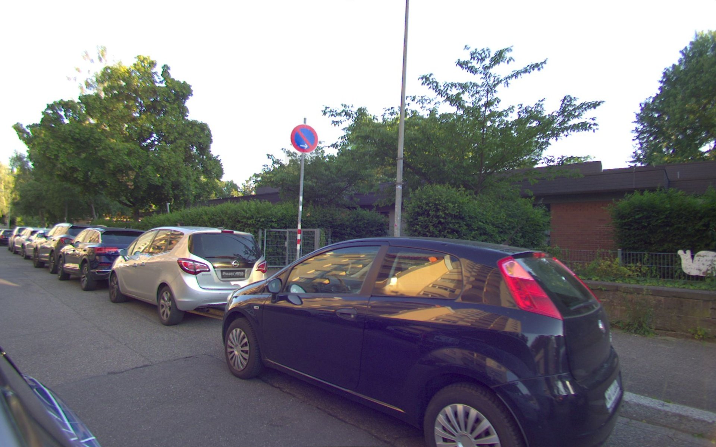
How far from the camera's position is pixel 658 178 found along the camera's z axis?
1291 centimetres

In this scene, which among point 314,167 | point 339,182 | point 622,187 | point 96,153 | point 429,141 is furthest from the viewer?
point 96,153

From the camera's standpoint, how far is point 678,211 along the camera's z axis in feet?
36.1

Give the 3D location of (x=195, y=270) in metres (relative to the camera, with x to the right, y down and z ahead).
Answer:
(-2.42, 0.73, 5.75)

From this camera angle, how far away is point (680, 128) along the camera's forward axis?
37.1 metres

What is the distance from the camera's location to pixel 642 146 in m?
40.7

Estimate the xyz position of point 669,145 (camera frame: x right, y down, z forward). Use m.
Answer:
(31.85, -7.51, 37.43)

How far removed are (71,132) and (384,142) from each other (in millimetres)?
19974

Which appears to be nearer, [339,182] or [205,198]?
[339,182]

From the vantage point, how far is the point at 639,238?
11519 millimetres

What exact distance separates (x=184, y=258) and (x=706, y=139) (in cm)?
4758

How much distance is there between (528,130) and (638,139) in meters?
44.3

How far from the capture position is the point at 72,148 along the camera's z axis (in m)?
22.0

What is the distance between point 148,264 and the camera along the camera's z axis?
6.35 meters

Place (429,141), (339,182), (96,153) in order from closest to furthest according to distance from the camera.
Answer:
(429,141), (339,182), (96,153)

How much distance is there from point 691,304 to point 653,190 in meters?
11.1

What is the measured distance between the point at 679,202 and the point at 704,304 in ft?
28.0

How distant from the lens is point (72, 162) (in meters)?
22.2

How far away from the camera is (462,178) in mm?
10803

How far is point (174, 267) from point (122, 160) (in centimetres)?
1855

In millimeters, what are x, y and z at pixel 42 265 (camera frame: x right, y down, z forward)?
(-11715, 1583, 14078)

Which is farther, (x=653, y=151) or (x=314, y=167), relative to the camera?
(x=653, y=151)

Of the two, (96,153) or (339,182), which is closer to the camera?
(339,182)
